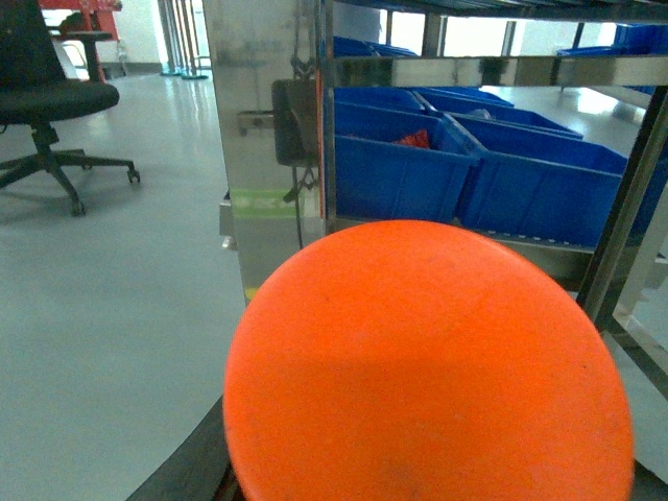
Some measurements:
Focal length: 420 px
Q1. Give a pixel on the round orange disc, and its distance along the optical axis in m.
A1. column 428, row 366, 0.067 metres

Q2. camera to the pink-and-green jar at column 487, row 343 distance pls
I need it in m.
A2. Not in the image.

